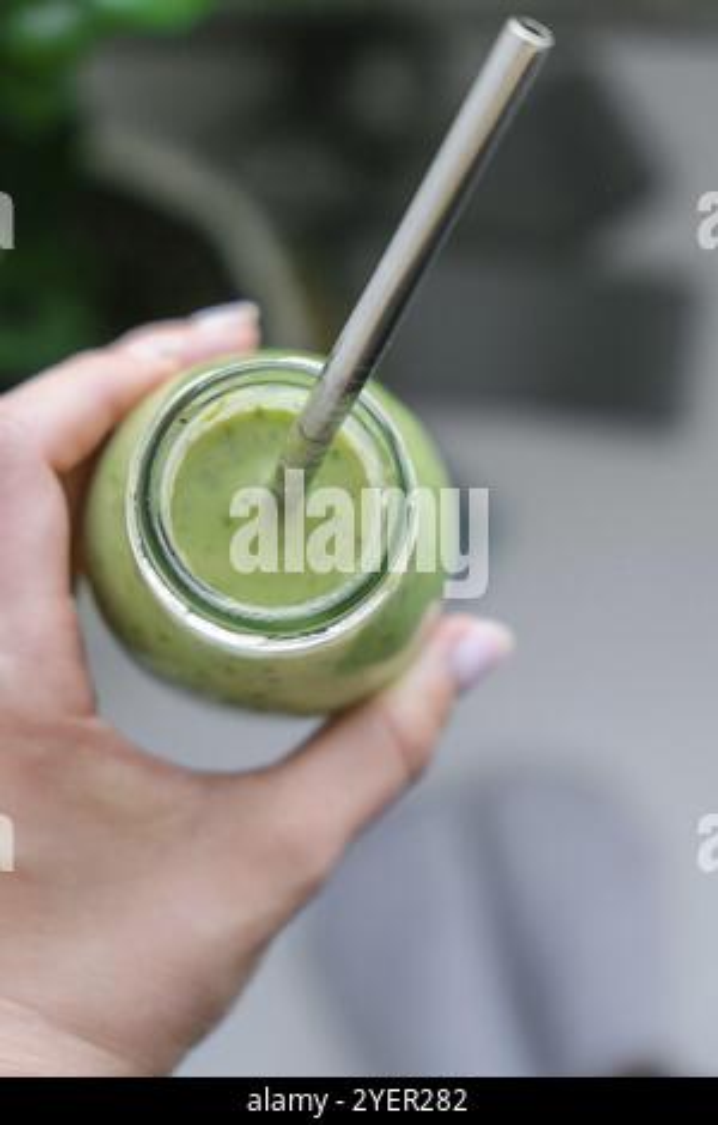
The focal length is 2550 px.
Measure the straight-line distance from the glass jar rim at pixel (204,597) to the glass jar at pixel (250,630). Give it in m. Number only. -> 0.011
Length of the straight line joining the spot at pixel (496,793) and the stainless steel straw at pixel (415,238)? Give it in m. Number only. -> 0.298
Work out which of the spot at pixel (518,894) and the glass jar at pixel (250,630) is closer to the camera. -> glass jar at pixel (250,630)
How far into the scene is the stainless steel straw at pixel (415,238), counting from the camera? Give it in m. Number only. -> 0.469
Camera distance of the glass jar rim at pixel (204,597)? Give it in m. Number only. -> 0.496
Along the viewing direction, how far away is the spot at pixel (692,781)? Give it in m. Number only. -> 0.729
